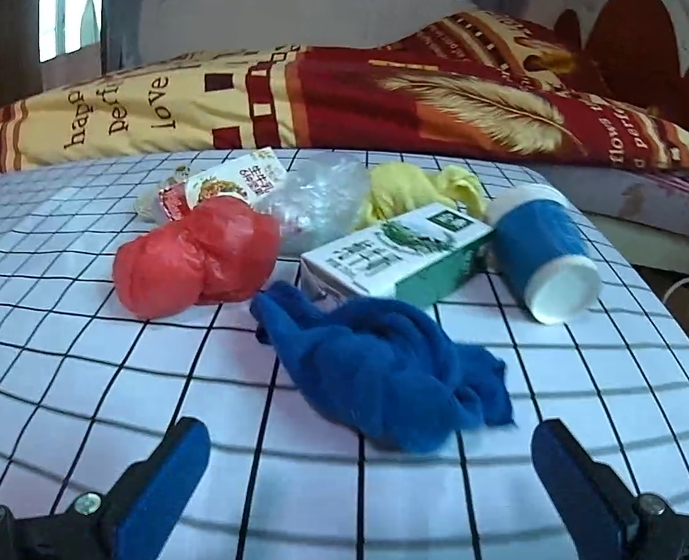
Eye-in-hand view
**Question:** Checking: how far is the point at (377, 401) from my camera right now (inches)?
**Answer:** Close to 5.2 inches.

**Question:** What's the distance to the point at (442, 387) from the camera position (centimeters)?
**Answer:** Estimated at 13.4 centimeters.

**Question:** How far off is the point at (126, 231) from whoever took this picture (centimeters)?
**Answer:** Its depth is about 31.9 centimeters.

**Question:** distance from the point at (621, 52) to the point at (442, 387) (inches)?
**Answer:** approx 62.4 inches

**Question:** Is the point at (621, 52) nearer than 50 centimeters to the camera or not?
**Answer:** no

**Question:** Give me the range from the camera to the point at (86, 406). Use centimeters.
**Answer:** It's roughly 16.4 centimeters from the lens.

